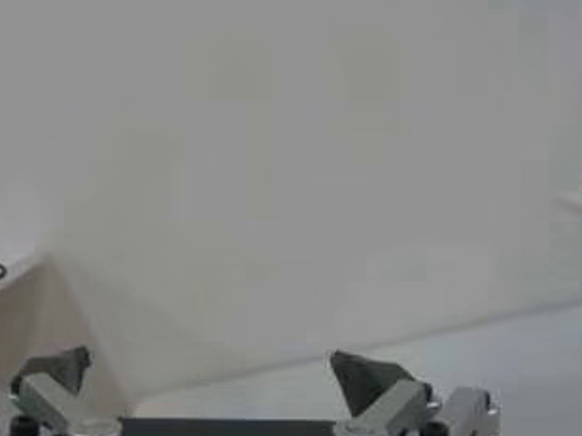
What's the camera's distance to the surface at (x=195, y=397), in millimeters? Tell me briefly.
Along the camera's viewing axis, the surface at (x=195, y=397) is 666 mm out.
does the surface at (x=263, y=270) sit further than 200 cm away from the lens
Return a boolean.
false
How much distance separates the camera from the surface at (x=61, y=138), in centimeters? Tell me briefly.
Along the camera's viewing axis, the surface at (x=61, y=138) is 66.7 cm out.
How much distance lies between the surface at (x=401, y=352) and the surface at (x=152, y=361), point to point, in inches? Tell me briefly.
The Euclidean distance from the surface at (x=401, y=352) to the surface at (x=152, y=361) measures 10.7 in.
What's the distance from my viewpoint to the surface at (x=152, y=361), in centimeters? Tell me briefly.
The surface at (x=152, y=361) sits 70.0 cm from the camera.
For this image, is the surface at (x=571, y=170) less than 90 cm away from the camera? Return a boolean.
true
